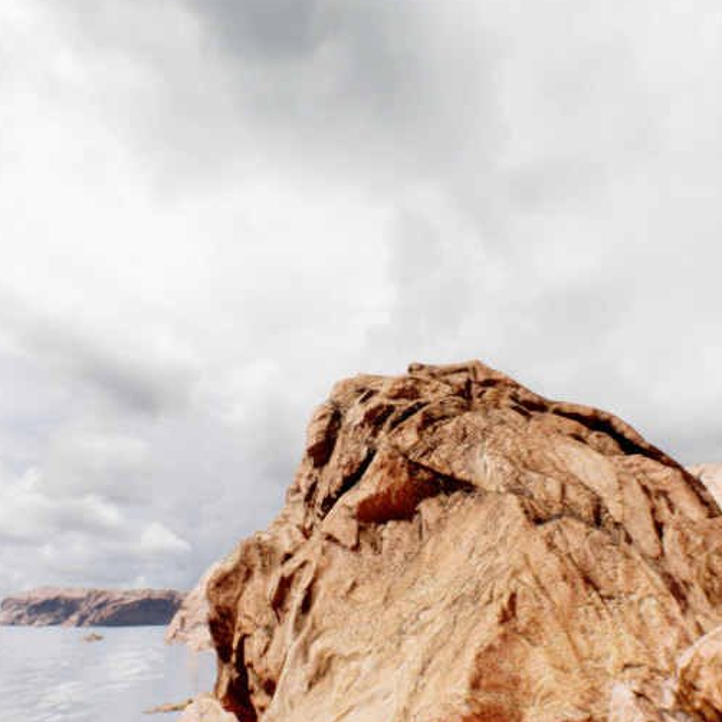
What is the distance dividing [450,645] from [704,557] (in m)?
13.3

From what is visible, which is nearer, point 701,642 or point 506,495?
point 701,642

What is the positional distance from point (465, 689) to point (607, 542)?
10051mm

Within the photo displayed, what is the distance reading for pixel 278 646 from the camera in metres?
20.8

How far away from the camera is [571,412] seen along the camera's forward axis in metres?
33.2

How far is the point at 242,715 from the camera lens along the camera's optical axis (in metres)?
25.2

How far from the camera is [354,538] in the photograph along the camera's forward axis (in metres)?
22.8

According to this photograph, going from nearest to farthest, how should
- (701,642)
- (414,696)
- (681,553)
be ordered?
(701,642)
(414,696)
(681,553)

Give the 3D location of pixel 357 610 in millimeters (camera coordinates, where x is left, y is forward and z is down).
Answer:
(144, 19542, 11188)

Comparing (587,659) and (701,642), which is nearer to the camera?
(701,642)

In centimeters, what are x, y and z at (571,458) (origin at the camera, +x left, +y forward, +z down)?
(-1181, 2484, 565)

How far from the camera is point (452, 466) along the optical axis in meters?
24.3

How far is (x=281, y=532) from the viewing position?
35926 millimetres

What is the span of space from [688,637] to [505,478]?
9594 millimetres

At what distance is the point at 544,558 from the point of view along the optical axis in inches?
726

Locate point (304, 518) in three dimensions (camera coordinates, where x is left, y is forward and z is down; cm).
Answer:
(353, 2836, 1014)

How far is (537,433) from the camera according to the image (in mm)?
26592

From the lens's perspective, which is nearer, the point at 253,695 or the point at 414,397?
the point at 253,695

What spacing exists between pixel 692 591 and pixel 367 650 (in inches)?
579

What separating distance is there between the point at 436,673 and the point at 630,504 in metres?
14.3

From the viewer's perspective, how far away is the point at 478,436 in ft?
84.9

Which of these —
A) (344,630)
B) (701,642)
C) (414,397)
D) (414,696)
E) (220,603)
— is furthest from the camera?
(220,603)

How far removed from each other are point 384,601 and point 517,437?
11865mm
